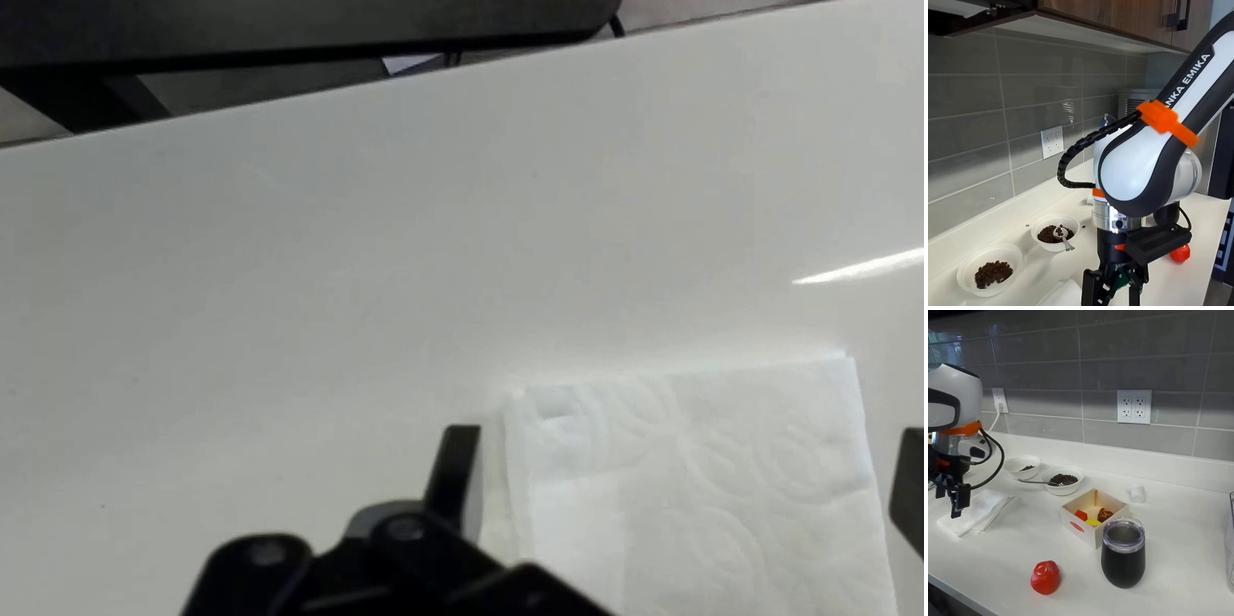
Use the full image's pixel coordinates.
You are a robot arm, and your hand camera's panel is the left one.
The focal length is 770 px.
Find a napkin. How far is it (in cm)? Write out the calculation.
Pixel: (735, 479)
Edges: (511, 523), (877, 487)
Size in the image = √((877 - 511)² + (523 - 487)²) = 368 px
Actual size ≈ 12.7 cm
Depth = focal length · actual size / size in the image = 770 · 12.7 / 368 = 26.6 cm
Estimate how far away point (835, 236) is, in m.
0.264
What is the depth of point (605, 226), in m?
0.244
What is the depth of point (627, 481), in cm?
24.6
